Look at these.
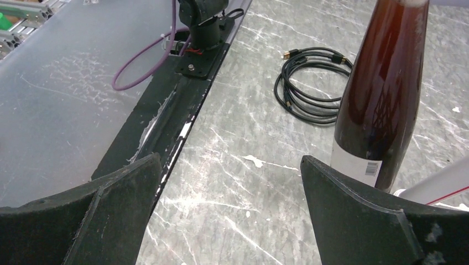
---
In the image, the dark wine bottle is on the right.
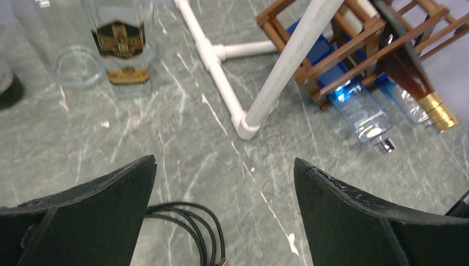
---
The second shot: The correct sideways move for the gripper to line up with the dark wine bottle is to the right.
